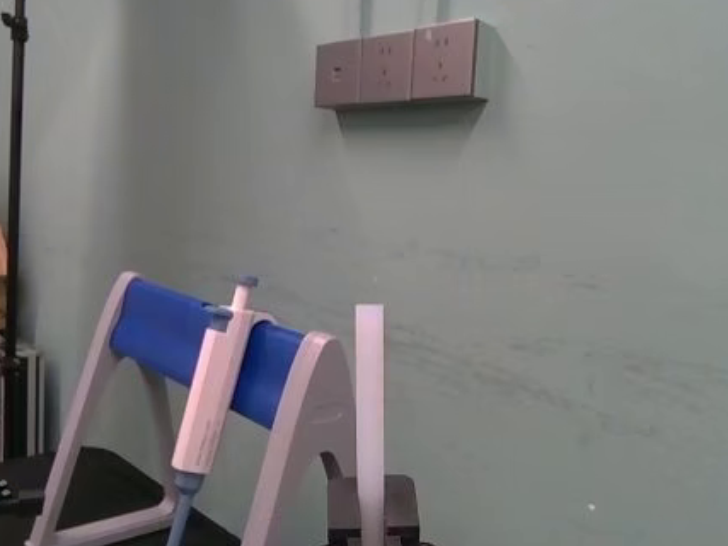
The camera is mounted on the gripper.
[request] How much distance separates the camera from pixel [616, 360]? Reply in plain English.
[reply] In camera coordinates, pixel [616, 360] has a depth of 0.694 m.
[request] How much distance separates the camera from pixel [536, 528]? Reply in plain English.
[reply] In camera coordinates, pixel [536, 528] has a depth of 0.764 m.
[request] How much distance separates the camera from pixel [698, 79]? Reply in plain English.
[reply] In camera coordinates, pixel [698, 79] has a depth of 0.634 m.
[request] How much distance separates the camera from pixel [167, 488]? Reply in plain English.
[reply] In camera coordinates, pixel [167, 488] has a depth of 0.724 m.
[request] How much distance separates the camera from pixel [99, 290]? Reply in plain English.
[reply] In camera coordinates, pixel [99, 290] has a depth of 1.453 m.
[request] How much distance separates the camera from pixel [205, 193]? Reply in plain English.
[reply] In camera coordinates, pixel [205, 193] has a depth of 1.169 m.
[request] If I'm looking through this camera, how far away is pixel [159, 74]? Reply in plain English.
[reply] The z-distance from the camera to pixel [159, 74] is 1.260 m.
